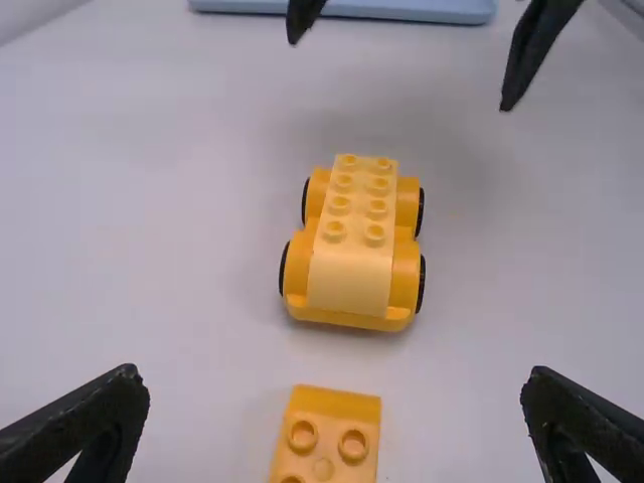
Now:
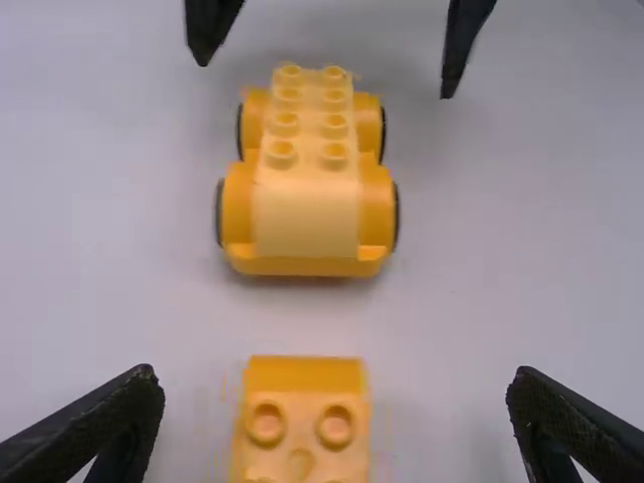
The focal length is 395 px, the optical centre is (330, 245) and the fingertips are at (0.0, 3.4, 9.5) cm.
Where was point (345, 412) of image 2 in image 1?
[361, 436]
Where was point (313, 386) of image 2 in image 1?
[340, 413]
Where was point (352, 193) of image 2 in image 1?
[386, 266]
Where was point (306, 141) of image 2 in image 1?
[354, 220]
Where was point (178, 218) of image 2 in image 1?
[251, 267]
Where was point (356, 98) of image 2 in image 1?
[399, 183]
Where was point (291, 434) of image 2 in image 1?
[319, 446]
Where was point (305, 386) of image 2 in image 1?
[334, 412]
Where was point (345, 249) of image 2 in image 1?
[376, 308]
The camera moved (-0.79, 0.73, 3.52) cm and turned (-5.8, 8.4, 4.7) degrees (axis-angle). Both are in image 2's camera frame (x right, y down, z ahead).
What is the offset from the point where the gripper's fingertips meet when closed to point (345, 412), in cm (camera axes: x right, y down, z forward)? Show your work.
In image 1: (361, 436)
Lens distortion: small
With the camera's turn undone = (361, 436) rotated by (5.8, -8.4, -4.7) degrees = (316, 388)
Parallax in x = 316 - 345 = -29 px
Pixels from centre = 316 - 330 = -14 px
Depth = (focal length * move right - pixels from centre * move ahead) / parallax = (395 * (-0.79) - (-14) * 3.52) / (-29) = (-312.05 - (-49.28)) / (-29) = -262.77 / (-29) = 9.1 cm
Right of the camera = (x - centre x) * depth / focal length = (345 - 330) * 9.1 / 395 = 0.3 cm
Down from the camera = (y - centre y) * depth / focal length = (412 - 245) * 9.1 / 395 = 3.8 cm
From the fingertips = (right, down, depth) - fingertips = (0.3, 3.8, 9.1) - (0.0, 3.4, 9.5) = (0.3, 0.4, -0.4) cm
Between the fingers? yes
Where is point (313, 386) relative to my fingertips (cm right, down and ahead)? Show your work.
In image 1: (340, 413)
Lens distortion: small
With the camera's turn undone = (340, 413) rotated by (5.8, -8.4, -4.7) degrees = (294, 369)
Parallax in x = 294 - 313 = -19 px
Pixels from centre = 294 - 330 = -36 px
Depth = (focal length * move right - pixels from centre * move ahead) / parallax = (395 * (-0.79) - (-36) * 3.52) / (-19) = (-312.05 - (-126.72)) / (-19) = -185.33 / (-19) = 9.8 cm
Right of the camera = (x - centre x) * depth / focal length = (313 - 330) * 9.8 / 395 = -0.4 cm
Down from the camera = (y - centre y) * depth / focal length = (386 - 245) * 9.8 / 395 = 3.5 cm
From the fingertips = (right, down, depth) - fingertips = (-0.4, 3.5, 9.8) - (0.0, 3.4, 9.5) = (-0.4, 0.1, 0.3) cm
Between the fingers? yes
